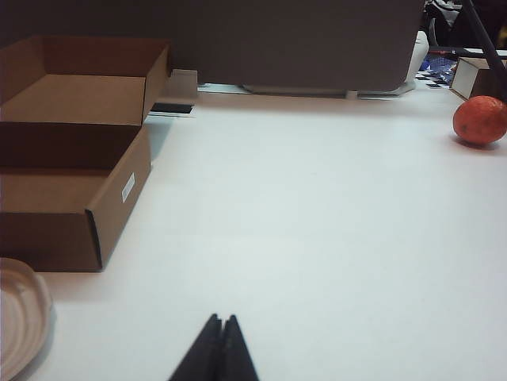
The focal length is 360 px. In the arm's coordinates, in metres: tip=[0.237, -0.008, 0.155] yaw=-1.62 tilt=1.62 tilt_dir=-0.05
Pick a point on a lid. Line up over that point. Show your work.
Lid: pixel (20, 313)
Spot straight below the gripper: below the picture
Error right in the picture ≈ -0.162 m
Error up in the picture ≈ 0.120 m
Picture right, in the arm's axes = (cos(yaw), sin(yaw)) = (cos(-1.62), sin(-1.62)) = (-0.049, -0.999)
Picture up, in the arm's axes = (-sin(yaw), cos(yaw)) = (0.999, -0.049)
Move = error right · picture right + error up · picture up = -0.162 · (-0.049, -0.999) + 0.120 · (0.999, -0.049) = (0.128, 0.156) m
Target = tip + move = (0.237, -0.008) + (0.128, 0.156) = (0.365, 0.148) m
Length of the move = √(0.128² + 0.156²) = 0.202 m
Lined up before moving (within 0.02 m)? 0.202 ≥ 0.02, so no
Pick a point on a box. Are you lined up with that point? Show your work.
Box: pixel (75, 152)
Spot straight below the gripper: below the picture
Error right in the picture ≈ -0.218 m
Error up in the picture ≈ 0.348 m
Picture right, in the arm's axes = (cos(yaw), sin(yaw)) = (cos(-1.62), sin(-1.62)) = (-0.049, -0.999)
Picture up, in the arm's axes = (-sin(yaw), cos(yaw)) = (0.999, -0.049)
Move = error right · picture right + error up · picture up = -0.218 · (-0.049, -0.999) + 0.348 · (0.999, -0.049) = (0.358, 0.201) m
Target = tip + move = (0.237, -0.008) + (0.358, 0.201) = (0.595, 0.193) m
Length of the move = √(0.358² + 0.201²) = 0.411 m
Lined up (within 0.02 m)? 0.411 ≥ 0.02, so no
